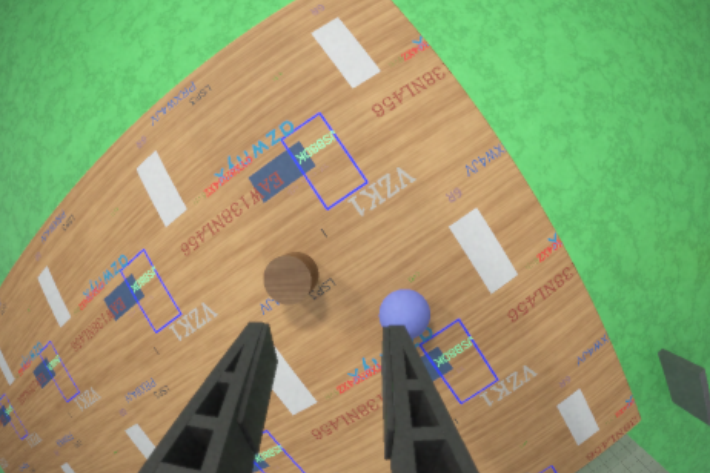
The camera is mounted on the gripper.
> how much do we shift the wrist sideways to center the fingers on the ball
right: 40 mm
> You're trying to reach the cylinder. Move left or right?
left
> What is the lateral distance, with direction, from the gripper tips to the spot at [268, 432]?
left: 93 mm
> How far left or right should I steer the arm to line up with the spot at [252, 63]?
left: 101 mm
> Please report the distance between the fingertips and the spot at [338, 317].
about 237 mm
